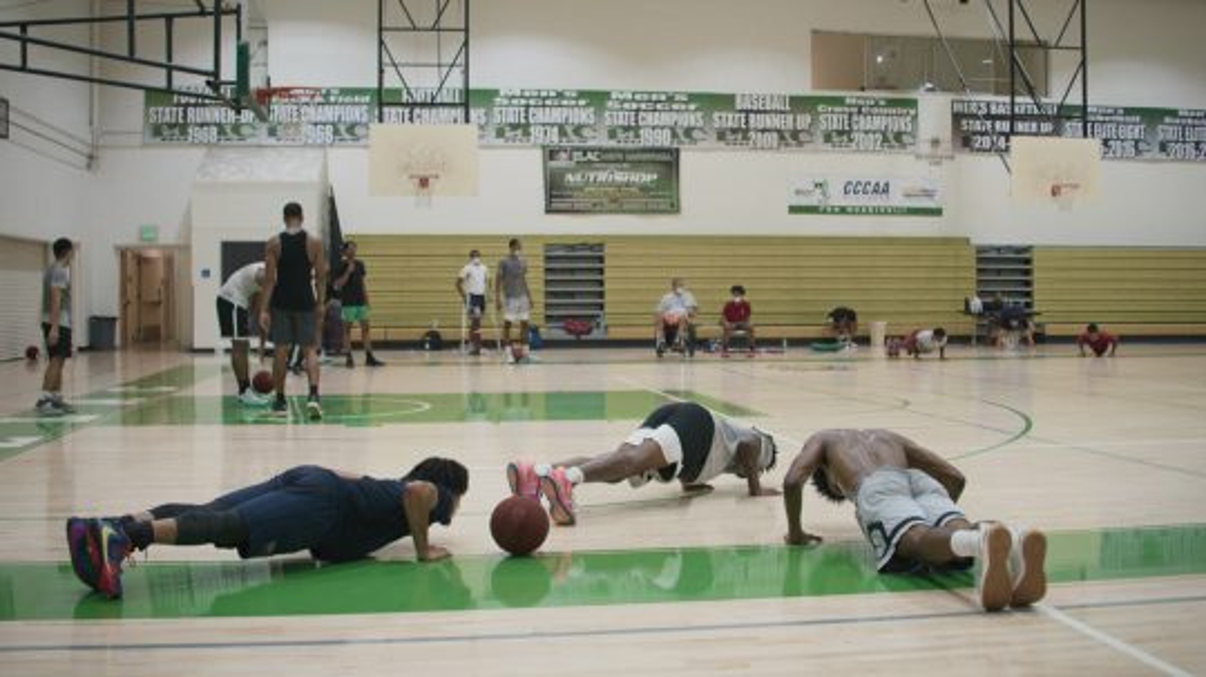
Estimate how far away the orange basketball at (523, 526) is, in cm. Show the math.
Edges: (519, 495), (519, 557)
Real size ≈ 24.7 cm
Size in the image = 557 - 495 = 62 px
Focal length ≈ 1080 px
Distance from the camera = focal length × real size / size in the image = 1080 × 24.7 / 62 = 430.3 cm
